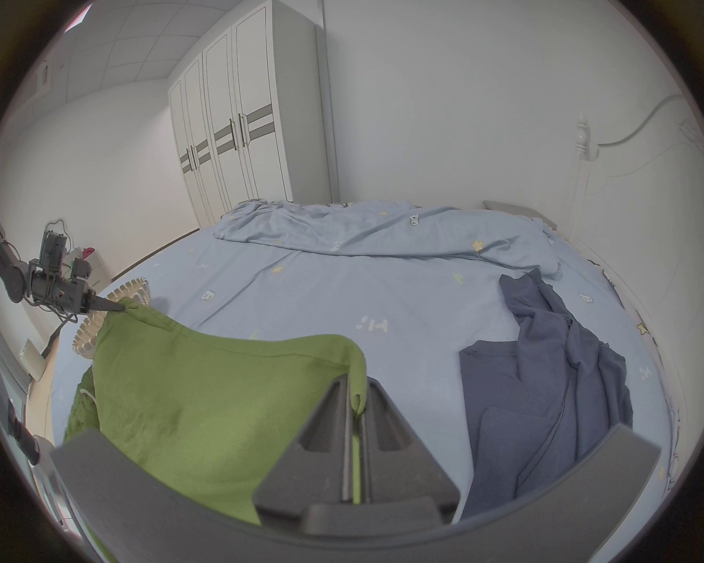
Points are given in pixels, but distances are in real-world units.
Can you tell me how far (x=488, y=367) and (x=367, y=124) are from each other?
5.045 ft

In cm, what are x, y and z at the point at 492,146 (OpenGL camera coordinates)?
(89.5, 86.1, -88.2)

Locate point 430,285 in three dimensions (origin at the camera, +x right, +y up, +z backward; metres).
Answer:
(0.160, -0.009, -0.374)

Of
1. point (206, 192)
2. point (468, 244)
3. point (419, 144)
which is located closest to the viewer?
point (468, 244)

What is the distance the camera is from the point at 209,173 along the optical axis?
1294 mm

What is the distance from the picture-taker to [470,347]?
23.9 centimetres

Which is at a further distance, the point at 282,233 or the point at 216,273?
the point at 282,233

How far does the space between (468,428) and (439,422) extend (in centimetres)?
3.5

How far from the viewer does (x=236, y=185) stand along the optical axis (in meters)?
1.259

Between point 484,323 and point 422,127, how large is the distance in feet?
4.359

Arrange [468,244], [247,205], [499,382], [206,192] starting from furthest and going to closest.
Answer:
[206,192], [247,205], [468,244], [499,382]

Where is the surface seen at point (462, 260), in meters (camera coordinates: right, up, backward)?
(0.285, 0.054, -0.447)

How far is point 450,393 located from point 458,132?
1430 millimetres

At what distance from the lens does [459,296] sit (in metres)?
0.338

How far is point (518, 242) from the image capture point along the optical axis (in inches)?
15.75

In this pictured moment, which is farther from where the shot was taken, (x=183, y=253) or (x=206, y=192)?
(x=206, y=192)

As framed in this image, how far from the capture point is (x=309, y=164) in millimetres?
1193

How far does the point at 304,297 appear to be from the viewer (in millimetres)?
372

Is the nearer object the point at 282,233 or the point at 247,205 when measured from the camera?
the point at 282,233

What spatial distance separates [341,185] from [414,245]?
4.060ft

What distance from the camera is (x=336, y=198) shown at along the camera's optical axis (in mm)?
1541

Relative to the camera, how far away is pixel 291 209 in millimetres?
817

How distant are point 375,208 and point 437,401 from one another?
2.046ft
